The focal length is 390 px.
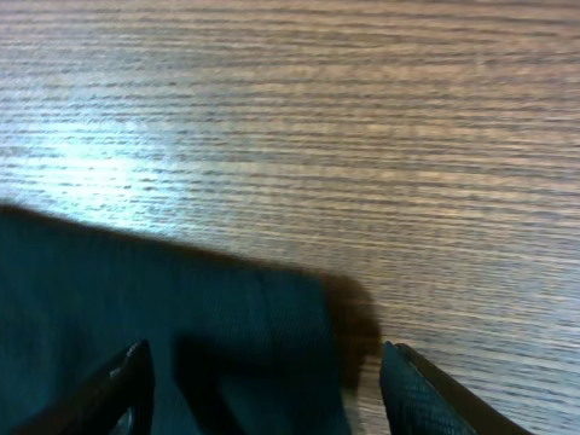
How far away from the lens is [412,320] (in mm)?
103

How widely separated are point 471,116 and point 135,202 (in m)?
0.10

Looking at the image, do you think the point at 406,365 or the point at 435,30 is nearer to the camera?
the point at 406,365

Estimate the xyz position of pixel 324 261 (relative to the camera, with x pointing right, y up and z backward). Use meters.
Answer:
(0.009, -0.012, -0.108)

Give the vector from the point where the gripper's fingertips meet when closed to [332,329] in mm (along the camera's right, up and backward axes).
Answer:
(15, 4, -13)

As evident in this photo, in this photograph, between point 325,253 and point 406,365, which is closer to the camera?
point 406,365

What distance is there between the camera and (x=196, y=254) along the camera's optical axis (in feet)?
0.38

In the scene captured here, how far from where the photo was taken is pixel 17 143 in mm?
129

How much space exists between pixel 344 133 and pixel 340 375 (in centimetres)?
6.6

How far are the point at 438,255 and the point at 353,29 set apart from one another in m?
0.06

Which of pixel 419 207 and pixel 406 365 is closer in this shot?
pixel 406 365

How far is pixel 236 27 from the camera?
0.11 m

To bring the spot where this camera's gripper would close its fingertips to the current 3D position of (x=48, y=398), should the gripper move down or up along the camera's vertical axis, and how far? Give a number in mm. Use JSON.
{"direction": "down", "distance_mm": 20}

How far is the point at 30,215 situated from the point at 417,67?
0.13m

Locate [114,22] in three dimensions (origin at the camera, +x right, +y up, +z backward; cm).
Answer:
(-5.5, 6.1, -12.0)

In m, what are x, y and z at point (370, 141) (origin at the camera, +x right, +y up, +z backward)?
(0.021, 0.020, -0.105)

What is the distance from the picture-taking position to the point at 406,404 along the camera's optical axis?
80 mm

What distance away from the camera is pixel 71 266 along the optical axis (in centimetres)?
11.8

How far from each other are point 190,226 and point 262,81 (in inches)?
1.85

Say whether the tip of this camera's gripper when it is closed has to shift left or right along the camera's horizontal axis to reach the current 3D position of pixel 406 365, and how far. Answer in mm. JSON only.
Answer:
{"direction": "right", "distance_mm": 27}

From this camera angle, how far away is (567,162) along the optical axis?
9.5cm

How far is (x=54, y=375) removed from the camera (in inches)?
4.56

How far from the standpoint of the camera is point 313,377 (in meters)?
0.10

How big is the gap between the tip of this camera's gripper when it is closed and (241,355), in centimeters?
1.7

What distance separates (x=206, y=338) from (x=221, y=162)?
0.05 meters
